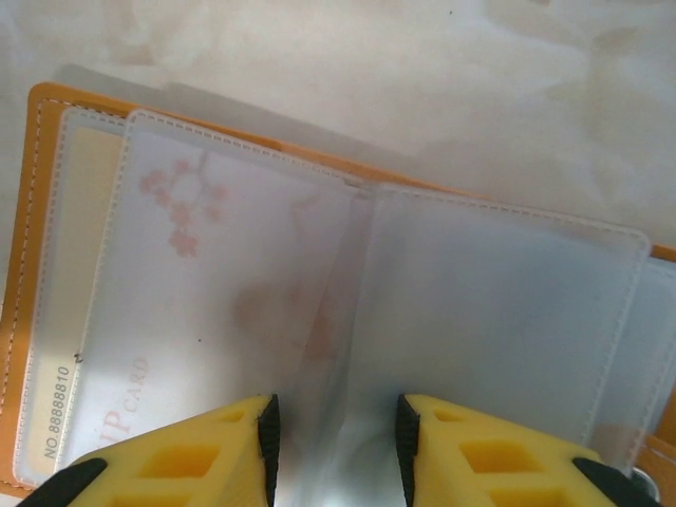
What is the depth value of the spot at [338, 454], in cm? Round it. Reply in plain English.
The distance from the camera to the spot at [338, 454] is 9cm.
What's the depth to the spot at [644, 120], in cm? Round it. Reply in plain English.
The depth of the spot at [644, 120] is 8cm.
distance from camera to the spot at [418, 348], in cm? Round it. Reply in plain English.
The depth of the spot at [418, 348] is 9cm.
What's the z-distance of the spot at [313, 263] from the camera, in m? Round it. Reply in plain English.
The distance from the camera to the spot at [313, 263] is 0.09m.
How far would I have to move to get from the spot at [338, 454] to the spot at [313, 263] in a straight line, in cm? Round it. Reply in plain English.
A string stretched from the spot at [338, 454] to the spot at [313, 263] would measure 4cm.
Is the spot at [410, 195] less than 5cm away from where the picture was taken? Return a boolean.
false
